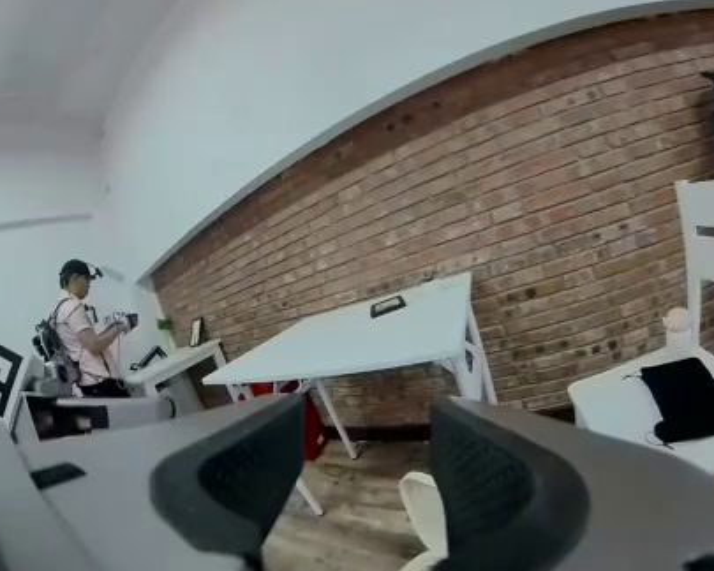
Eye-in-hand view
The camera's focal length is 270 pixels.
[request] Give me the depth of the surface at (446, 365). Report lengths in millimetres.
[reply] approx. 621 mm
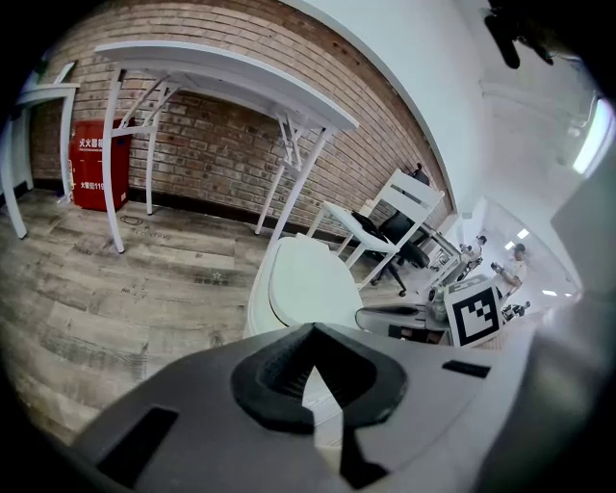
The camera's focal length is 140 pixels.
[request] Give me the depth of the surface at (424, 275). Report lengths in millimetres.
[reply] approx. 2501 mm
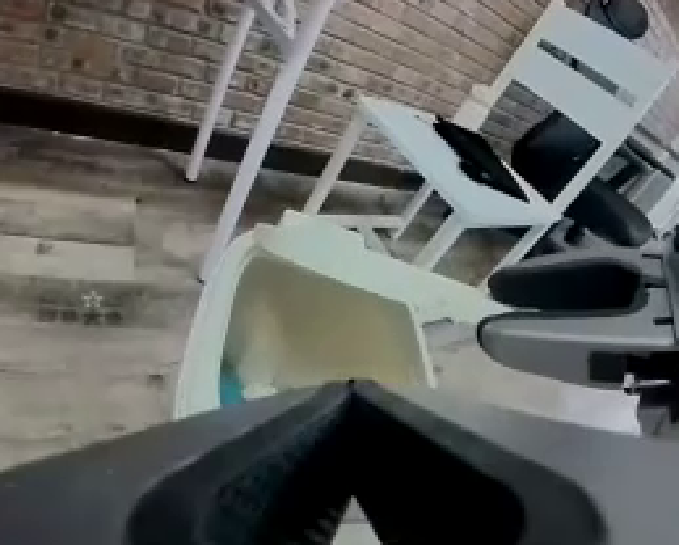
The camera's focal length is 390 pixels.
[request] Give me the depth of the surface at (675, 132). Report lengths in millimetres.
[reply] approx. 2157 mm
